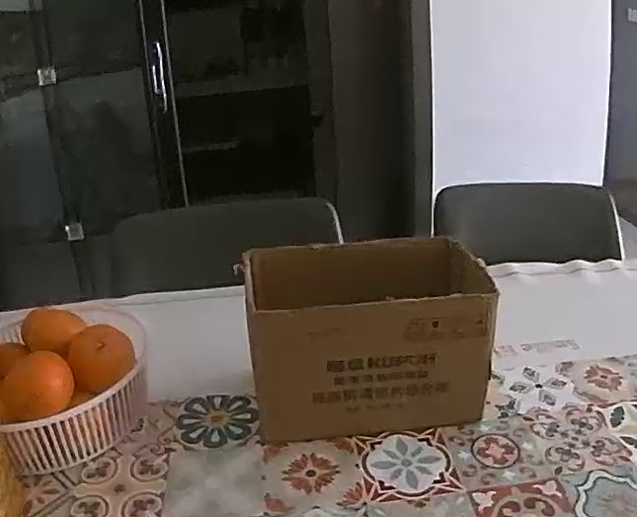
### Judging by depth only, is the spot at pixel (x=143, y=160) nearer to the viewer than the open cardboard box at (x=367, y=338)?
No

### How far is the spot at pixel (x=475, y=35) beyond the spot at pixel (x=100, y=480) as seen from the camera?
1.1 metres

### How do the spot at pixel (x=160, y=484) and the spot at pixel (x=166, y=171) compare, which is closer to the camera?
The spot at pixel (x=160, y=484)

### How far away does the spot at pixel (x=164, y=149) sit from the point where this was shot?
1.8 metres

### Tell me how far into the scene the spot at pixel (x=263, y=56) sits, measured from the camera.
1.9 metres

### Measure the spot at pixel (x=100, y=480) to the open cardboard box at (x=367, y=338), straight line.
0.3 metres

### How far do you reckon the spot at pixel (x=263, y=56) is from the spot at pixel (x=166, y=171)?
0.5 metres

